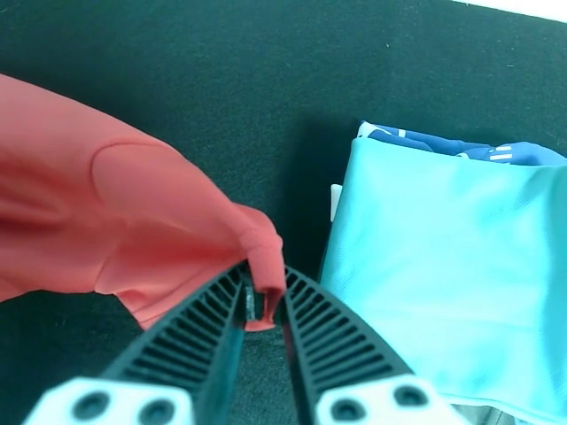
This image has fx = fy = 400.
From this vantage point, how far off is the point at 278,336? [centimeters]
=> 29.0cm
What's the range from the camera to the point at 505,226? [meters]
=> 0.242m
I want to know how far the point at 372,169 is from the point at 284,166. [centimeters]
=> 8.3cm
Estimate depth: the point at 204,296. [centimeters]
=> 11.1cm
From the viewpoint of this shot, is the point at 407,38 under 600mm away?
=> yes
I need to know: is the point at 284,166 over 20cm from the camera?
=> yes
